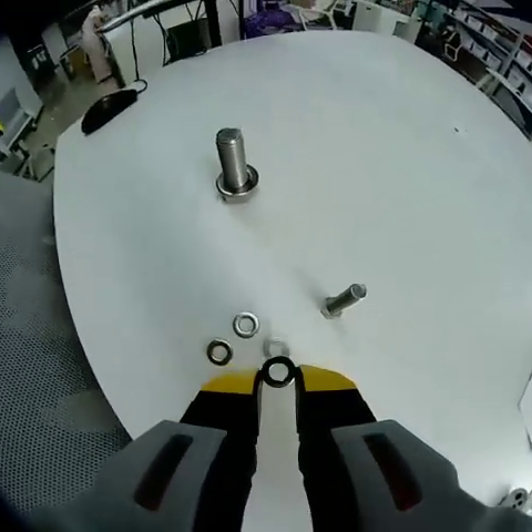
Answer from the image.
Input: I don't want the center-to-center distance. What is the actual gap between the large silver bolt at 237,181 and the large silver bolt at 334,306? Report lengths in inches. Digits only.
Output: 4
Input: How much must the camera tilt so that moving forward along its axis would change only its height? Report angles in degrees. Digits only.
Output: 18
